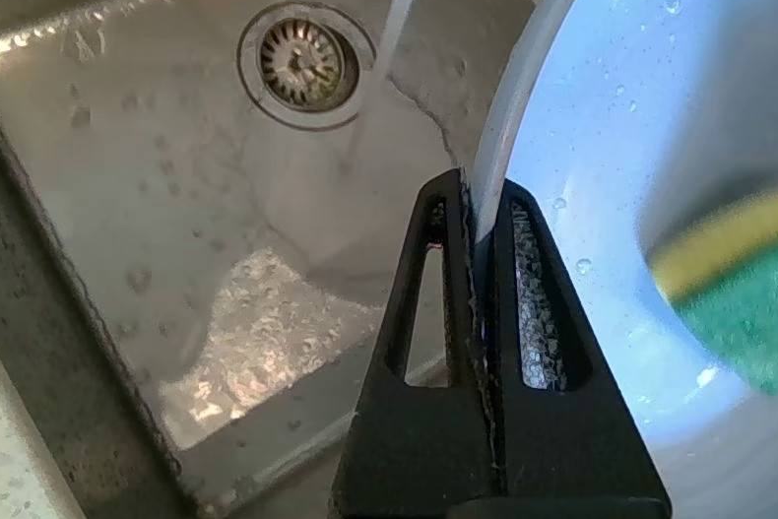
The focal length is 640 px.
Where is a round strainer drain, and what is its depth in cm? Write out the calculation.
Pixel: (305, 53)
Edges: (239, 44), (357, 81)
Span in the image = √((357 - 239)² + (81 - 44)²) = 124 px
Physical span ≈ 10.2 cm
Distance from the camera = focal length × physical span / span in the image = 640 × 10.2 / 124 = 52.6 cm
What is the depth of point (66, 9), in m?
0.478
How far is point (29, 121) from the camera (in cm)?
46.1
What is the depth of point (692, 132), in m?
0.190
